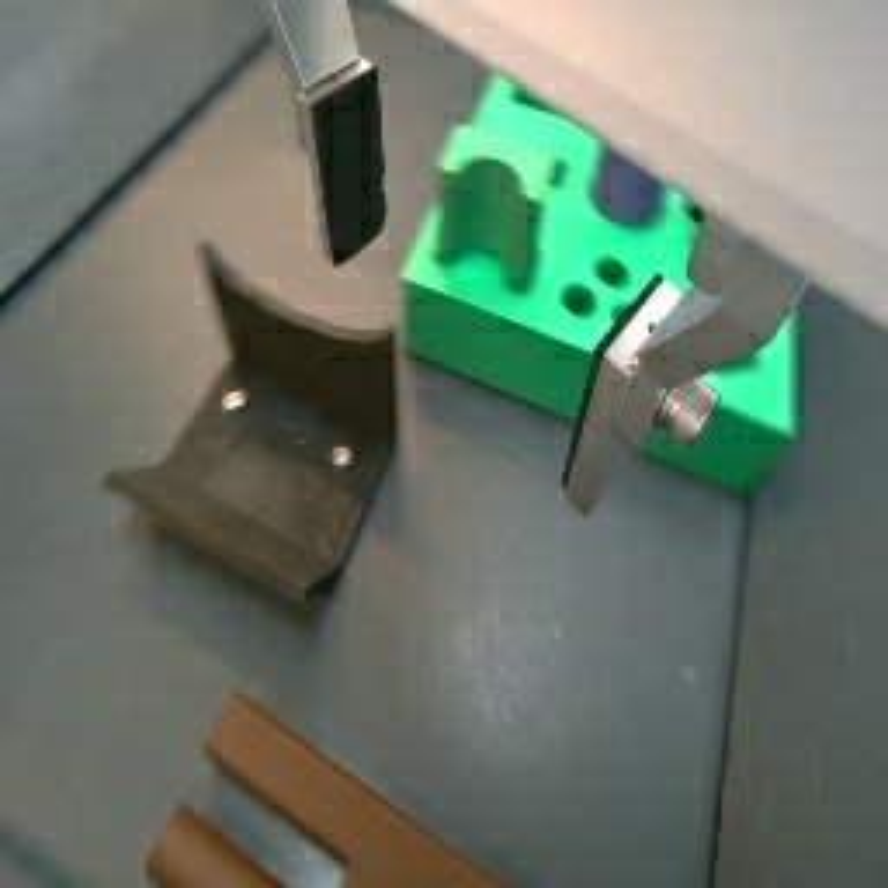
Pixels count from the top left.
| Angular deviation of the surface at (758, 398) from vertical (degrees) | 90 |
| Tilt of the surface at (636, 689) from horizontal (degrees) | 0 |
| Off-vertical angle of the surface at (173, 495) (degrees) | 40 |
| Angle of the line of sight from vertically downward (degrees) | 35 |
